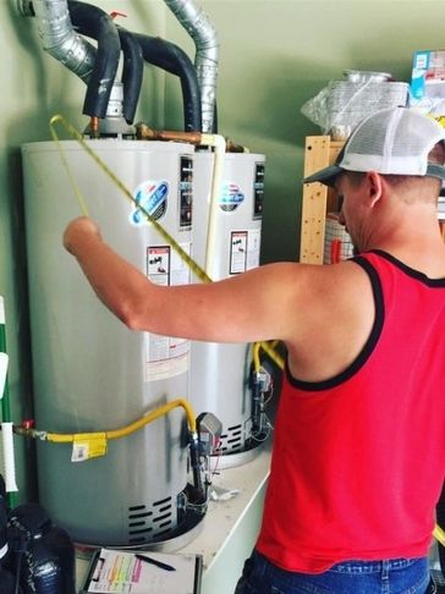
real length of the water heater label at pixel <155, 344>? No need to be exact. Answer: Roughly 40 centimeters.
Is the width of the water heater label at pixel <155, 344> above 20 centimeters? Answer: No.
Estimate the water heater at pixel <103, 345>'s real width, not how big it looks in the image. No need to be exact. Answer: Roughly 46 centimeters.
